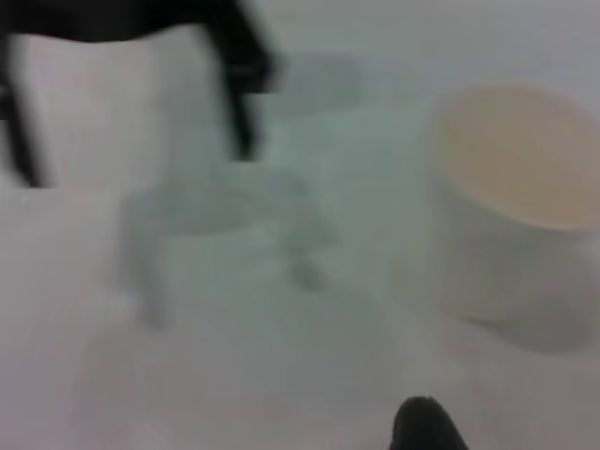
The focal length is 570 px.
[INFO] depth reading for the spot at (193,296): 26.4 centimeters
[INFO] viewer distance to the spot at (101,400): 23.3 centimeters
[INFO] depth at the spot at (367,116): 34.8 centimeters
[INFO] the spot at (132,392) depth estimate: 23.6 centimeters
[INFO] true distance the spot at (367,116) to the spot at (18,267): 20.8 centimeters
